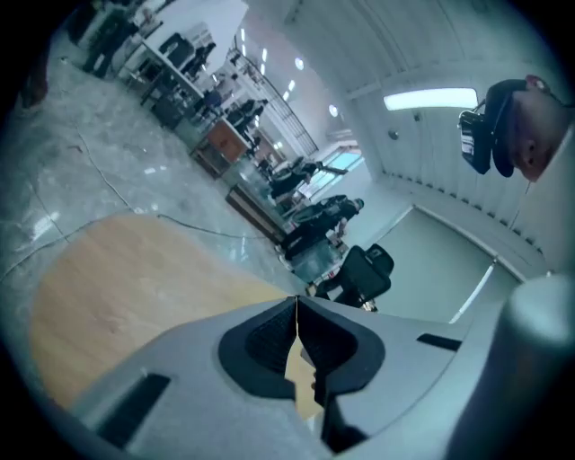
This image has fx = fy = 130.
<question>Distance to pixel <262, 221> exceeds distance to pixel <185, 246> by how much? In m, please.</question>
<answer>1.92</answer>
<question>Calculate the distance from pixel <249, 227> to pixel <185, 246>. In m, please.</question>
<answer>1.58</answer>
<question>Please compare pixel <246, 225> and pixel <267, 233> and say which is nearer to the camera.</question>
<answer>pixel <246, 225></answer>
